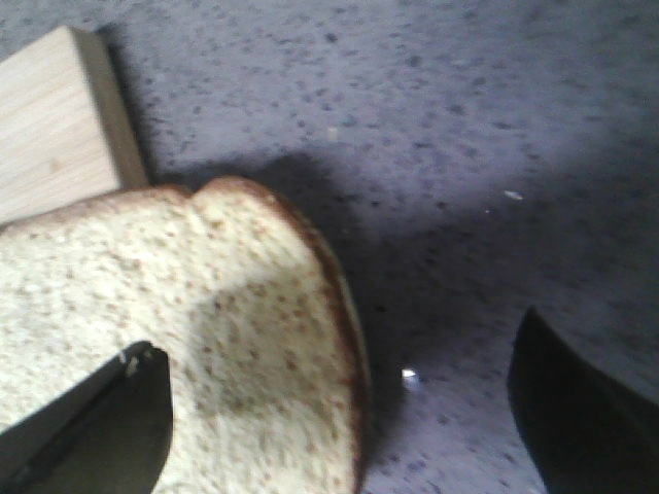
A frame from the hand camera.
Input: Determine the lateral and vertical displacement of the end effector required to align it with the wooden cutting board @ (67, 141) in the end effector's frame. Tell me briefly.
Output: 9.1 cm left and 4.0 cm up, roughly.
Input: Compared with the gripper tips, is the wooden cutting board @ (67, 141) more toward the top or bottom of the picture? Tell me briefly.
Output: The wooden cutting board @ (67, 141) is nearer the top of the picture than the gripper tips.
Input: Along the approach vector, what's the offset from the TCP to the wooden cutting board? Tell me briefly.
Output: 7.5 cm.
